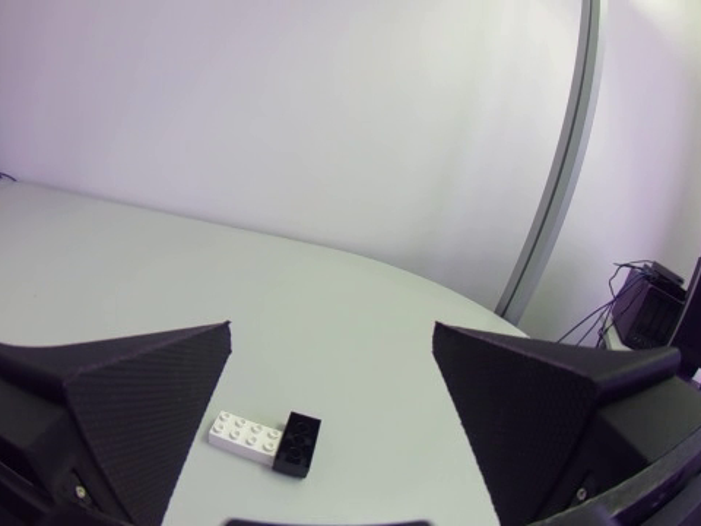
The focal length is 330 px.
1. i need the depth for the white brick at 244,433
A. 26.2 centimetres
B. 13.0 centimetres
A
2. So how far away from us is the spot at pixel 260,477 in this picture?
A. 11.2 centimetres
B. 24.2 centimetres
B
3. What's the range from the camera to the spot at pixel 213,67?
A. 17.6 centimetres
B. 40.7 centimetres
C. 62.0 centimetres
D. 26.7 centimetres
C
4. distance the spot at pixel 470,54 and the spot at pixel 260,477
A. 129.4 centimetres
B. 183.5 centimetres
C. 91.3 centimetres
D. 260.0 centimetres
C
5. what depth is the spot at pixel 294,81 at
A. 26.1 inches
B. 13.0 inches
A
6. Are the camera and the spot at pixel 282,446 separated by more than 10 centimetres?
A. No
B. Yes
B
